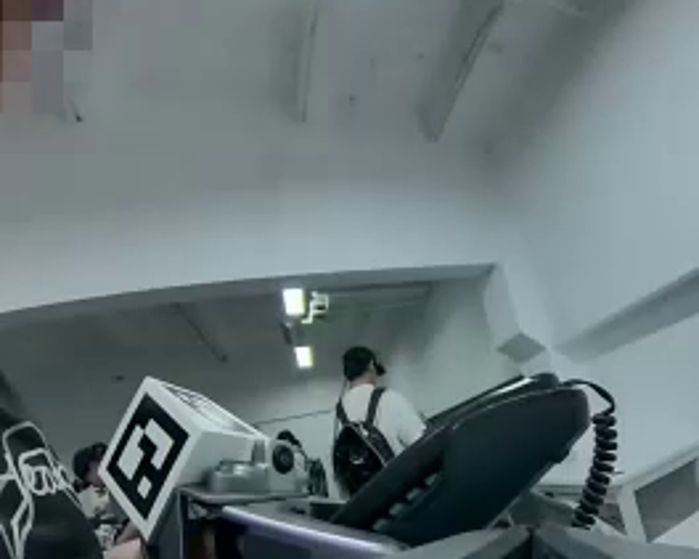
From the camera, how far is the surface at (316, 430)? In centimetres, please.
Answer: 557
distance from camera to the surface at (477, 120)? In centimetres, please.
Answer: 264
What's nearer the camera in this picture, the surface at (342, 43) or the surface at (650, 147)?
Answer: surface at (650, 147)
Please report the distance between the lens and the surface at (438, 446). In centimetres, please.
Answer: 17
